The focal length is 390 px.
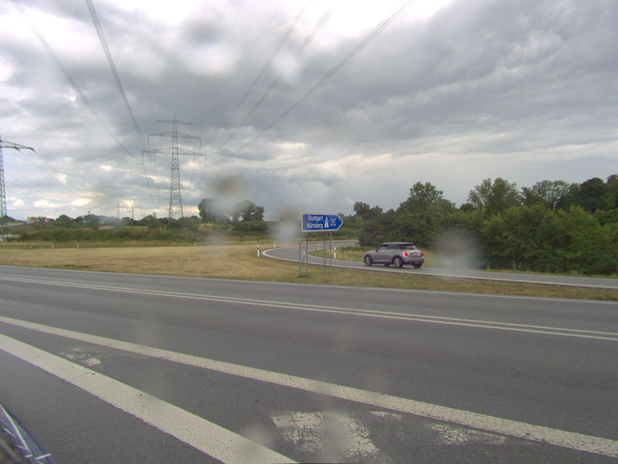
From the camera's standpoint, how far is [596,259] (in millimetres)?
30844

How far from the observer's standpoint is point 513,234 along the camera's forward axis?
3344 centimetres

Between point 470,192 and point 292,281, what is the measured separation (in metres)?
67.1

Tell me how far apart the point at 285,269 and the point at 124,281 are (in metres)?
8.79

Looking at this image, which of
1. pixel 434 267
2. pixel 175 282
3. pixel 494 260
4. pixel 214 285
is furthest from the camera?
pixel 494 260

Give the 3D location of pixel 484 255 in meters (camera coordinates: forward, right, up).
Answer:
(38.15, 17.54, -2.22)

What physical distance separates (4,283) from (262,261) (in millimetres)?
15998

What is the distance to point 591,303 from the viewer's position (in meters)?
8.43

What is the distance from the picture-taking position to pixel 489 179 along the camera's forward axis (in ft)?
234

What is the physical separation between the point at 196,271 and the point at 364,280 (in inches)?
407

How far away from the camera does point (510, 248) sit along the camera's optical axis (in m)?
33.6

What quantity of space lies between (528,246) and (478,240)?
7030 mm

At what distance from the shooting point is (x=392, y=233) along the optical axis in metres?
66.8

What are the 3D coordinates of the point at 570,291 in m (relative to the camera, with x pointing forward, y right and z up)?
(10.77, 7.43, -1.64)

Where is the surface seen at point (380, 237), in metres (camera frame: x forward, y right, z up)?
(68.01, 12.65, -0.91)

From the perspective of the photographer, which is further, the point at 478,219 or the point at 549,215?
the point at 478,219

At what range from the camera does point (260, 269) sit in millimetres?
22145

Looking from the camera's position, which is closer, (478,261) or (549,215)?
(549,215)

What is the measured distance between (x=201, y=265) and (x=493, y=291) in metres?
18.7

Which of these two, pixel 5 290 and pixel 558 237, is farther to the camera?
pixel 558 237

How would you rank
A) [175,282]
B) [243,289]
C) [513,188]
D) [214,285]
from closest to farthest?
[243,289] < [214,285] < [175,282] < [513,188]

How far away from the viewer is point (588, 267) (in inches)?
1190

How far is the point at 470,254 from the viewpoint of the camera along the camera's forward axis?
3921 centimetres
